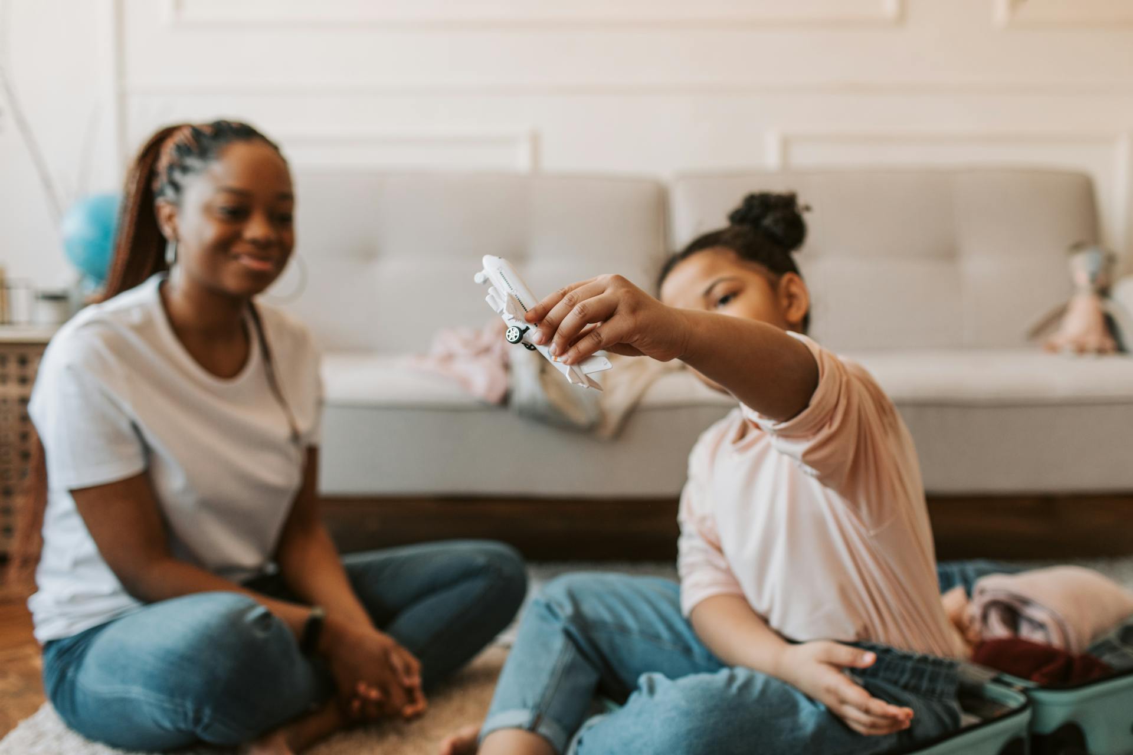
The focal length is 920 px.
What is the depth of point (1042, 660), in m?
0.907
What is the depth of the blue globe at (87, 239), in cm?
186.7
